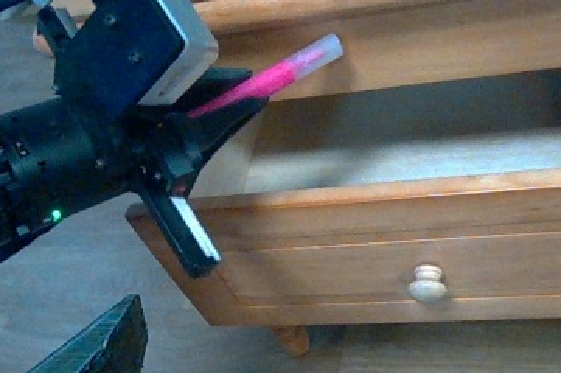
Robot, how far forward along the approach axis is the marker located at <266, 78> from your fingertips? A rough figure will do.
24 cm

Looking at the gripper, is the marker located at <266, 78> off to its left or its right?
left

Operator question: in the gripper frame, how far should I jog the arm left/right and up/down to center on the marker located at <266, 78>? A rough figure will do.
left by 5 cm, down by 5 cm

